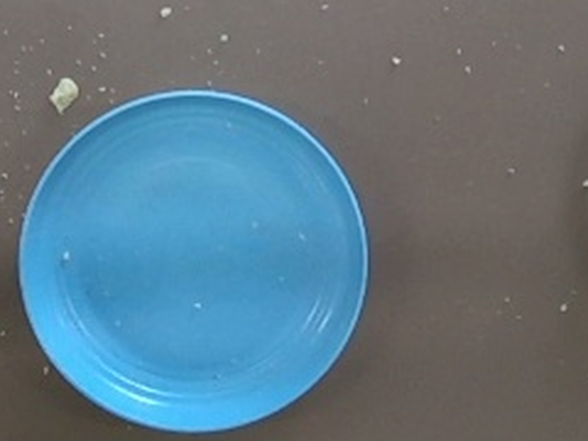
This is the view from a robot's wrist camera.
hey, quick one: which side does the plate at pixel column 194, row 229 need to scoot toward to be centred horizontally in the picture? -> right
From what you can see, is the plate at pixel column 194, row 229 narrow enough to fit between fingers opened to 0.11m? Return a boolean. -> false
